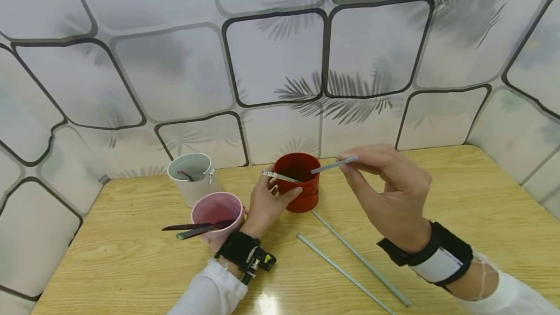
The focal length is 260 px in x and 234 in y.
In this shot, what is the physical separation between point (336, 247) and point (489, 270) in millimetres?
243

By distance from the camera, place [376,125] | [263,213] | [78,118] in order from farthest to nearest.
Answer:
[376,125]
[78,118]
[263,213]

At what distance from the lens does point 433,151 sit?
714 mm

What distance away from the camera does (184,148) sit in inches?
24.53

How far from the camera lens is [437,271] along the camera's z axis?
30.2 centimetres

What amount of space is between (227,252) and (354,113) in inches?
17.04

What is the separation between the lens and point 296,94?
22.64 inches

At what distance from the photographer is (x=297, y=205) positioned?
21.25 inches

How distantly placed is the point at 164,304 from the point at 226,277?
160 mm

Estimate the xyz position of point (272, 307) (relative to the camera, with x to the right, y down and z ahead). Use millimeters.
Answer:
(-14, 280, 440)

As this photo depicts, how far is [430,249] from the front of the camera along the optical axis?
309 millimetres

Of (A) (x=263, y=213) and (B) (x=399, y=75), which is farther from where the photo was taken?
(B) (x=399, y=75)

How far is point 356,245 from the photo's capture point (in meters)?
0.52

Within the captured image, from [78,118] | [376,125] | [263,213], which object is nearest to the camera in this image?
[263,213]

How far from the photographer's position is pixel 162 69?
1.566 ft

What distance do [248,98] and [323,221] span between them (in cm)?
33.4

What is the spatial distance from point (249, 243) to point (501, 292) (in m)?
0.31

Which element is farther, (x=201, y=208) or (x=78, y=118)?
(x=78, y=118)

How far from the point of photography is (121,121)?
20.98 inches

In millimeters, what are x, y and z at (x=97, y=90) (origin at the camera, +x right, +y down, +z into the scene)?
(-349, -142, 477)

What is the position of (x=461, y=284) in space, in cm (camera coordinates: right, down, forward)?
(21.1, 16.5, 31.8)

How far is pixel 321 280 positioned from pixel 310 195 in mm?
170
